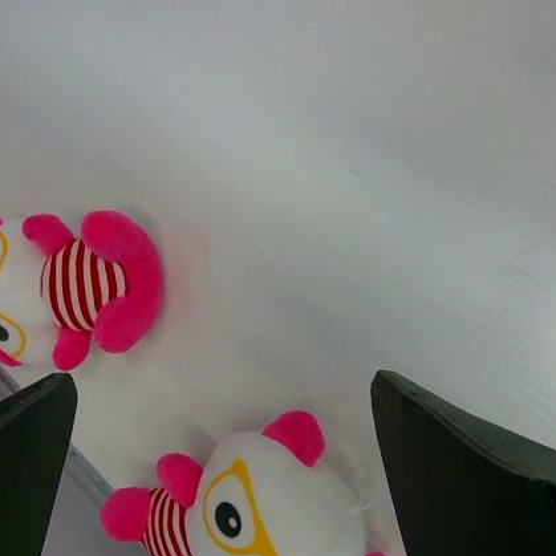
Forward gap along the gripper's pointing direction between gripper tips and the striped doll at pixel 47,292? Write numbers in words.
Twenty centimetres
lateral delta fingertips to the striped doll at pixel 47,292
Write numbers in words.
Left by fourteen centimetres
